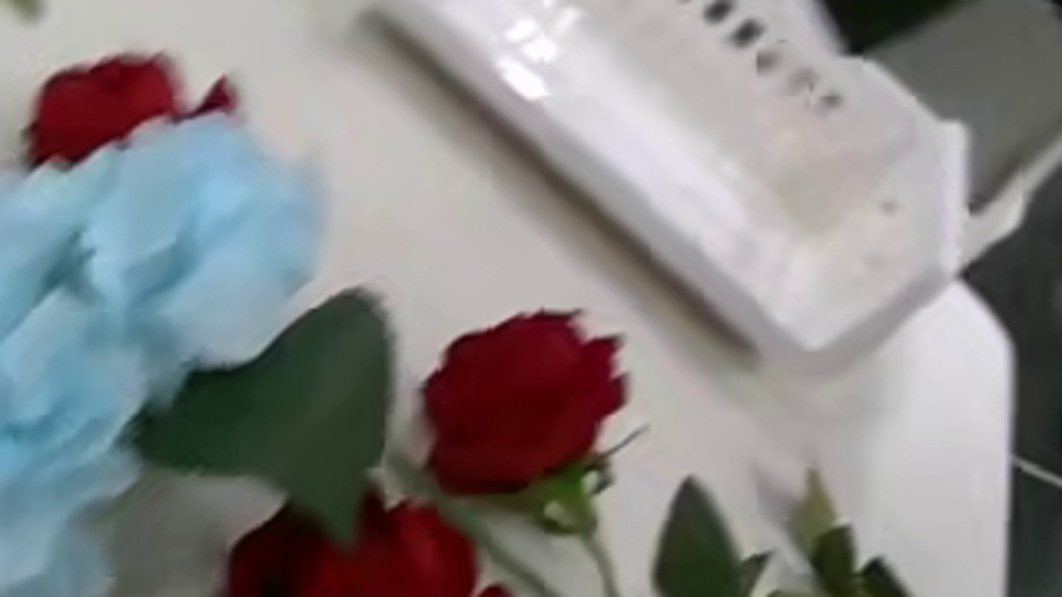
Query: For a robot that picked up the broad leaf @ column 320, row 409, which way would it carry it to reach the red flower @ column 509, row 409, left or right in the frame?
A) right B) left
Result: A
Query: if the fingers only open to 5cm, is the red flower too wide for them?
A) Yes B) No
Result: A
